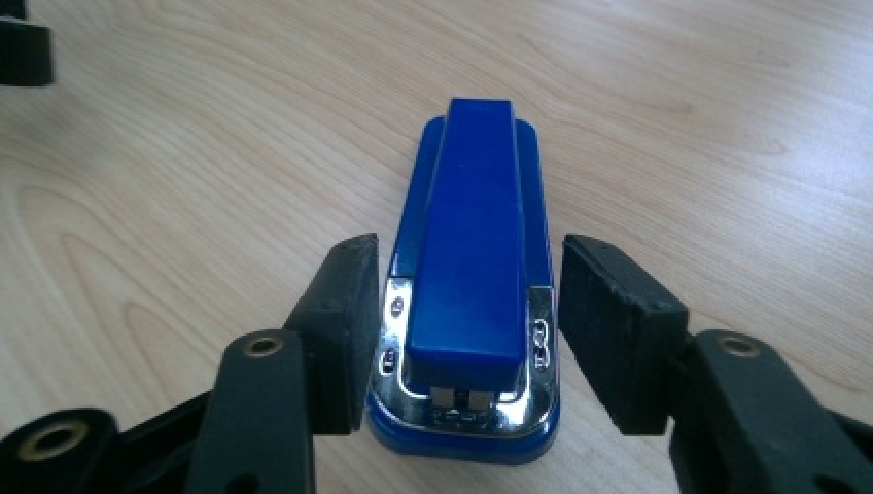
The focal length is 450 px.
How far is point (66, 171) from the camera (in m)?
0.199
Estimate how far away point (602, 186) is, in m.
0.183
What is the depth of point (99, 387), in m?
0.144
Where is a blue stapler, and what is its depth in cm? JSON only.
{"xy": [464, 404], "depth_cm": 11.8}
